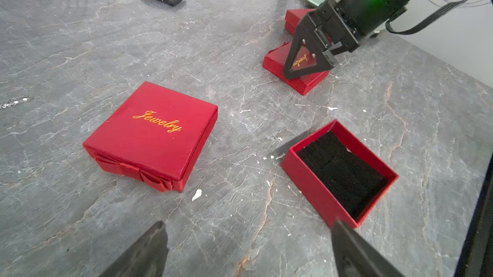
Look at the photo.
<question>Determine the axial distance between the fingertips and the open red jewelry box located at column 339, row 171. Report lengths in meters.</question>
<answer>About 0.10 m.</answer>
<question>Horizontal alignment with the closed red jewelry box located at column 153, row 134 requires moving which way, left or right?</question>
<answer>Left.</answer>
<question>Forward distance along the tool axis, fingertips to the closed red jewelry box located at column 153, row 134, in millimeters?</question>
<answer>About 86 mm.</answer>
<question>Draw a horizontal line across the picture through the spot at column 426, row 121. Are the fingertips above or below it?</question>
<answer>Below.</answer>
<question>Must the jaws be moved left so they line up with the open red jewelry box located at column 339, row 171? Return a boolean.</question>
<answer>False</answer>
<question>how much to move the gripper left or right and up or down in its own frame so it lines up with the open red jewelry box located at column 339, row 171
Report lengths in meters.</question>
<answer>0.10 m right, 0.06 m down.</answer>
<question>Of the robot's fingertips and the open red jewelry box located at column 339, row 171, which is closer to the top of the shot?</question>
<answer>The open red jewelry box located at column 339, row 171.</answer>
